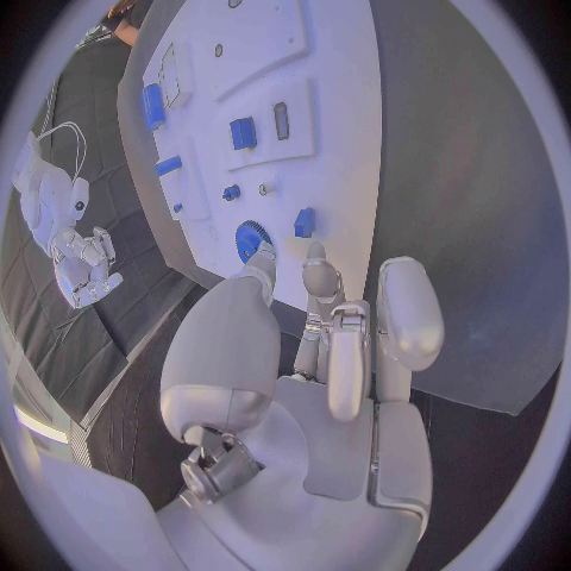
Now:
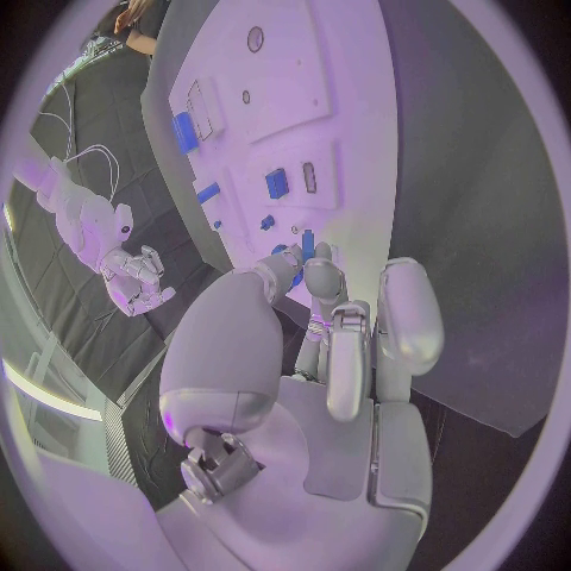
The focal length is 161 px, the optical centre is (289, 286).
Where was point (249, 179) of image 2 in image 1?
[213, 142]
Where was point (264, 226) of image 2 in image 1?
[228, 196]
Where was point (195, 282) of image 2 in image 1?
[161, 292]
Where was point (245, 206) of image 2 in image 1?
[208, 179]
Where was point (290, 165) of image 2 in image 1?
[260, 112]
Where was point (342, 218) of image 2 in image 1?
[319, 167]
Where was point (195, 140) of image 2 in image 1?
[162, 111]
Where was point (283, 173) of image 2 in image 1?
[251, 121]
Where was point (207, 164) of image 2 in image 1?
[171, 139]
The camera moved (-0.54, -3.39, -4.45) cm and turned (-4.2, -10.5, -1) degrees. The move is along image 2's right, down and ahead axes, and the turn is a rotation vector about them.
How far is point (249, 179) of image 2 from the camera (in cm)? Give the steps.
Match in image 1: (213, 142)
Lens distortion: too large to triangulate
Depth by eye ≈ 20.2 cm
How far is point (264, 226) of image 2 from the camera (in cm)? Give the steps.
Match in image 1: (228, 196)
Lens distortion: too large to triangulate
Depth by eye ≈ 22.2 cm
